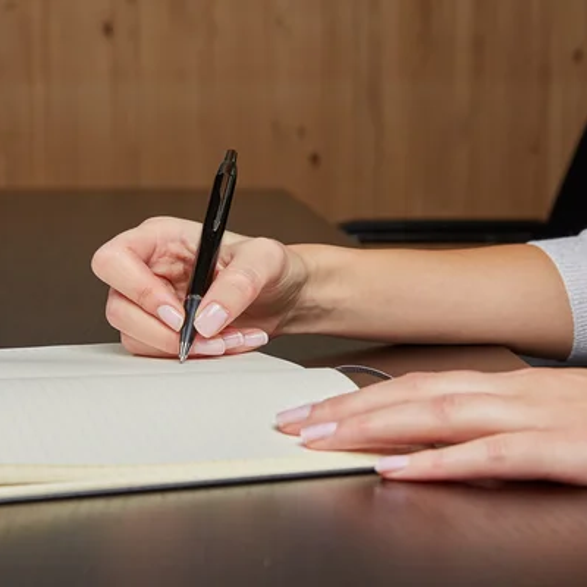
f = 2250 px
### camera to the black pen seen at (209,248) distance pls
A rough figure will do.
131 centimetres

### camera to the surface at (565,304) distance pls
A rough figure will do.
144 centimetres

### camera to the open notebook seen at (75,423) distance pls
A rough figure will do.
108 centimetres

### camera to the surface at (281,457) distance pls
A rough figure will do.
106 centimetres

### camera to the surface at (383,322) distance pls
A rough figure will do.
138 centimetres

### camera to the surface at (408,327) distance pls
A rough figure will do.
137 centimetres

